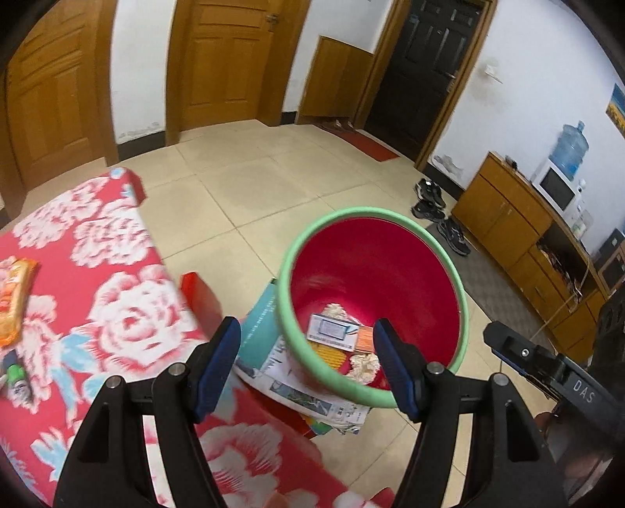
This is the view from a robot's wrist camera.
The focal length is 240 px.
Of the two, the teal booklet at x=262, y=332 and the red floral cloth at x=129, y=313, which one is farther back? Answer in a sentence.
In terms of distance to the camera, between the teal booklet at x=262, y=332 and the red floral cloth at x=129, y=313 the larger belongs to the teal booklet.
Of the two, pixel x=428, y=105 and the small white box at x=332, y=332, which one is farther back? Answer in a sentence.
In terms of distance to the camera, between pixel x=428, y=105 and the small white box at x=332, y=332 the larger belongs to pixel x=428, y=105.
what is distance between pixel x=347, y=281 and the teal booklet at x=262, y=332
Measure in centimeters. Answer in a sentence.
The direct distance between pixel x=347, y=281 and the teal booklet at x=262, y=332 works out to 19.3 cm.
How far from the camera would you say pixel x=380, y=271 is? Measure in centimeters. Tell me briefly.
Looking through the camera, pixel x=380, y=271 is about 38.7 cm away.
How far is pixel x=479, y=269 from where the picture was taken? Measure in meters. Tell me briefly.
Measured from the camera, pixel x=479, y=269 is 1.216 m away.
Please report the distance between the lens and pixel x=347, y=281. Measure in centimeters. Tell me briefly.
The camera is separated from pixel x=347, y=281 by 42.2 cm.
